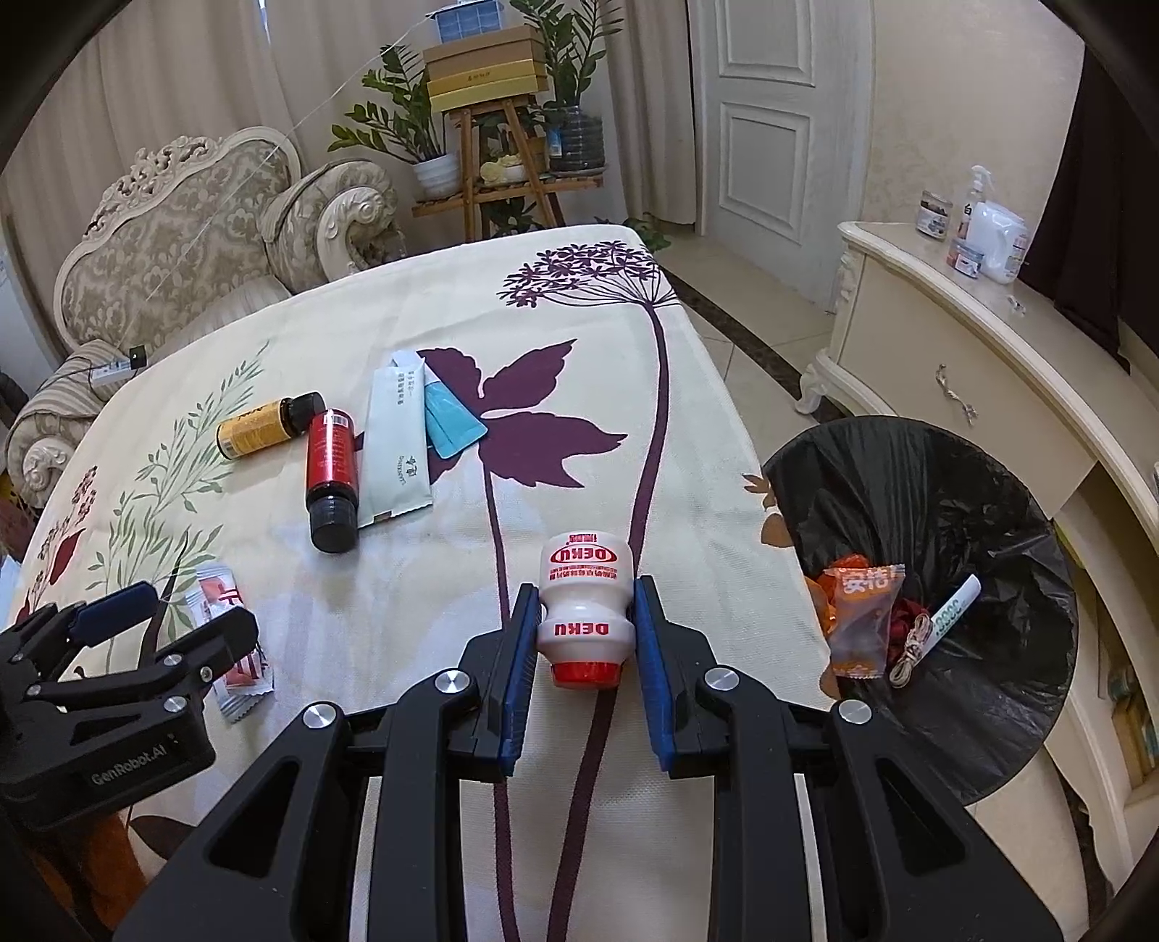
Give your best guess for how wide the small yogurt bottle is.
[A] 4.1 cm [B] 0.9 cm [C] 1.9 cm [D] 0.4 cm
Answer: C
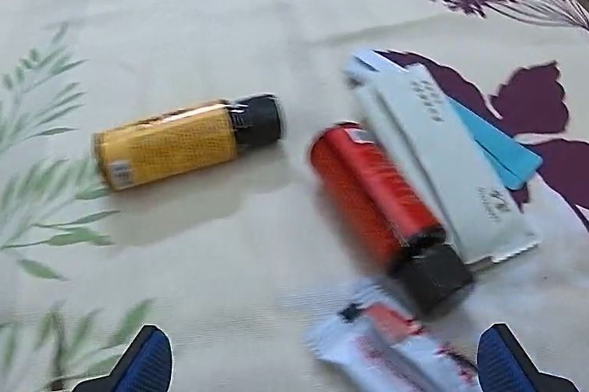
Give your best guess for how wide the yellow bottle is. I need it in centimetres.
Answer: 2.3 cm
